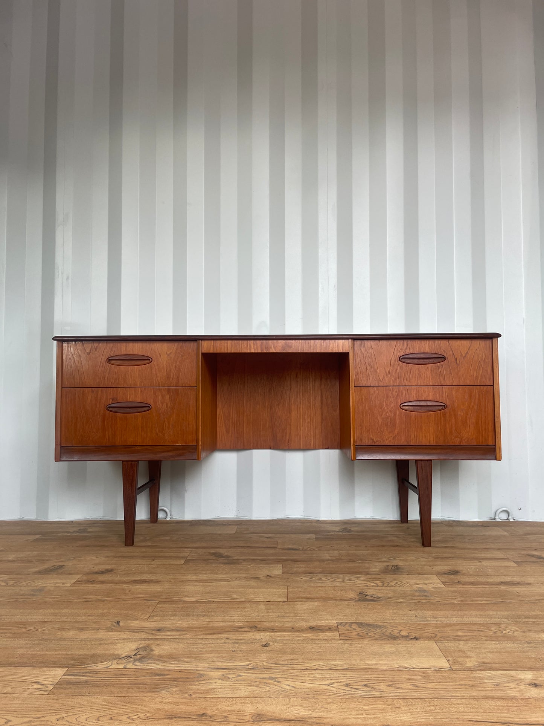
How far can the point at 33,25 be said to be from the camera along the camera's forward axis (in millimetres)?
2008

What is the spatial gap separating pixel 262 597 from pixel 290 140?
5.89 ft

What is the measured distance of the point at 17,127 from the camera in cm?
201

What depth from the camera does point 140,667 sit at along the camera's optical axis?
0.83m

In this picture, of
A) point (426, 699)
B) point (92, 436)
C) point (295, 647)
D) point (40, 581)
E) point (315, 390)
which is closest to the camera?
point (426, 699)

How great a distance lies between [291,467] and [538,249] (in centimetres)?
144

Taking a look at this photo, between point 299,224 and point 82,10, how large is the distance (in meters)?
1.40

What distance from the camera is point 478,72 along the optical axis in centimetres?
195

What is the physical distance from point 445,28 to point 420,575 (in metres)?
2.23

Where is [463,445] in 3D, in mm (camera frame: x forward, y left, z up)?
(1449, -631, -273)

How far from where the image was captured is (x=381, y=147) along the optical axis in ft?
6.40

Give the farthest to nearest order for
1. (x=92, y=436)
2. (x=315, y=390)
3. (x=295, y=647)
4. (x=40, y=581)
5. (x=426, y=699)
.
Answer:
(x=315, y=390) > (x=92, y=436) > (x=40, y=581) > (x=295, y=647) > (x=426, y=699)

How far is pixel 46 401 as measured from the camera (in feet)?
6.40

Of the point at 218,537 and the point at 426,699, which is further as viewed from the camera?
the point at 218,537

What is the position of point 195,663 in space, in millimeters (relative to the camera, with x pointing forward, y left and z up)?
(844, 146, -575)

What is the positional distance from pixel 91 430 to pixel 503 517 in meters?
1.68

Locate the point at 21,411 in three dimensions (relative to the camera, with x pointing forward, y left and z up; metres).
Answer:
(1.95, 1.11, -0.22)

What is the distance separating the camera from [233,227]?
6.41 ft

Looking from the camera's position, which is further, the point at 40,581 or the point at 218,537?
the point at 218,537

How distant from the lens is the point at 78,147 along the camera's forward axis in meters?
1.99

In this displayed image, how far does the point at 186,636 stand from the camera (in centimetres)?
94

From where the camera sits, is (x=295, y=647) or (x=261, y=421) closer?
(x=295, y=647)

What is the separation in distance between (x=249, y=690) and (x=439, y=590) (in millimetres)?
635
